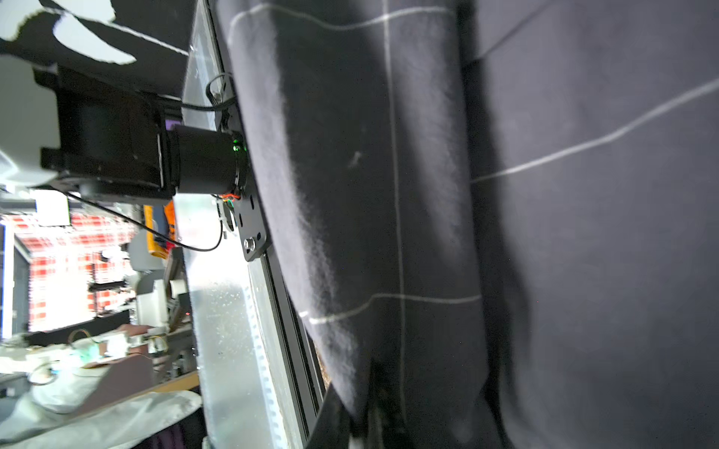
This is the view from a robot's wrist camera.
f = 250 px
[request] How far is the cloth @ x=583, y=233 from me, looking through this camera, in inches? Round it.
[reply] Roughly 3 inches from the viewpoint.
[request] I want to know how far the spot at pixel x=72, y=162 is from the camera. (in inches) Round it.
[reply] 6 inches, roughly.
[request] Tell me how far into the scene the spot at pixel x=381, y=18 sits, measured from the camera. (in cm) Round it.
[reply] About 8 centimeters.
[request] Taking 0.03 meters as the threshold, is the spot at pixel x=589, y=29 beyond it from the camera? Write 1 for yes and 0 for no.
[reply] 1
